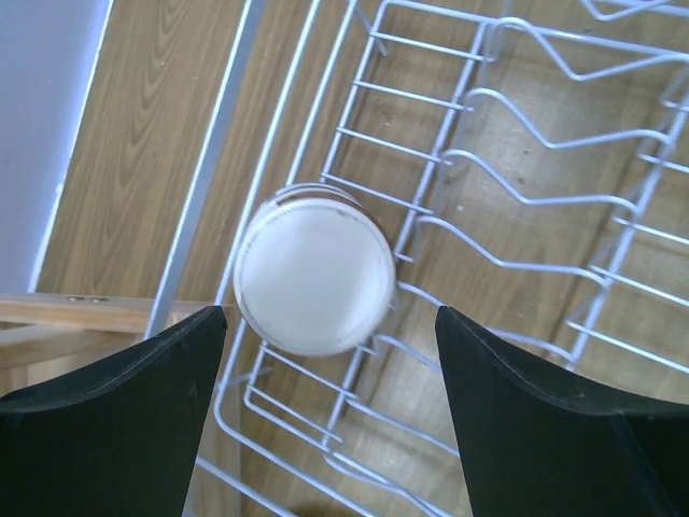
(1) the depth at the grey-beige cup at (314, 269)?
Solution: around 6.3 inches
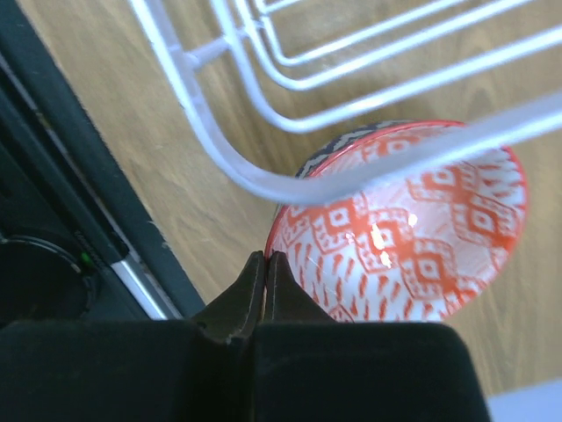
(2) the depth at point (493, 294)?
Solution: around 9.6 inches
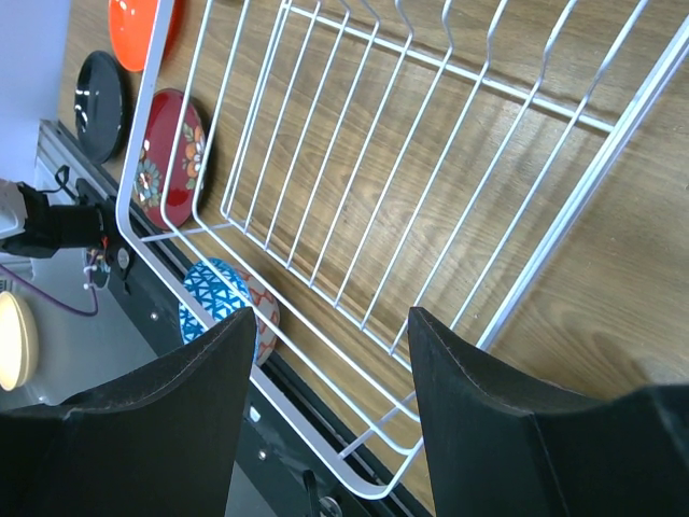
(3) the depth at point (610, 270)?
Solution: around 9.5 inches
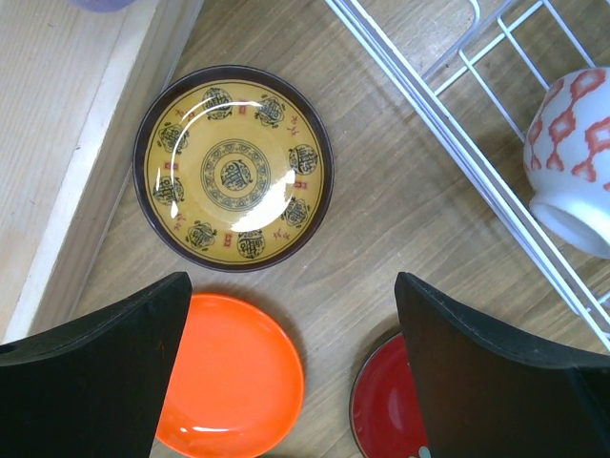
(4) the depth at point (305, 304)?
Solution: around 12.1 inches
